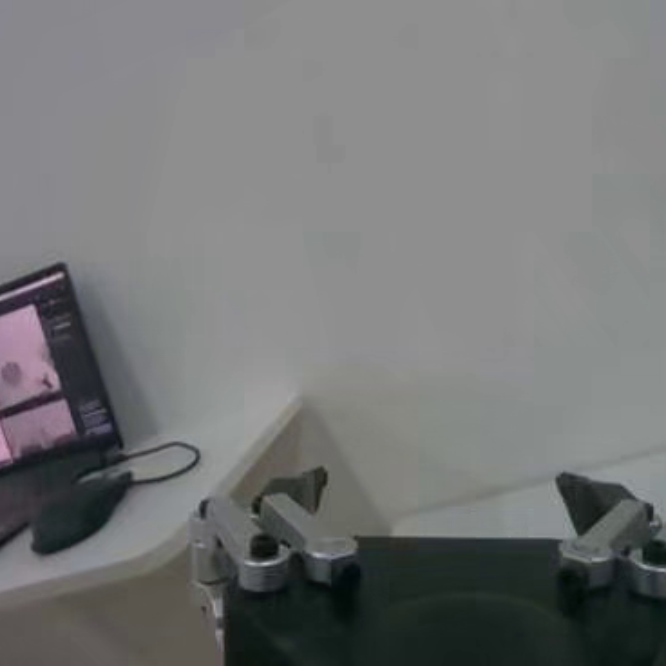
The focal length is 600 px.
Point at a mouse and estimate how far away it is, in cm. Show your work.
Pixel: (75, 514)
Endpoints: (32, 539), (131, 482)
Apparent size = sqrt((131 - 32)^2 + (539 - 482)^2) = 114 px
Physical size ≈ 10.2 cm
Distance from the camera = focal length * physical size / apparent size = 600 * 10.2 / 114 = 53.7 cm
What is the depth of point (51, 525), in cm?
52.2
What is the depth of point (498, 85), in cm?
66.1
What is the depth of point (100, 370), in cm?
80.6
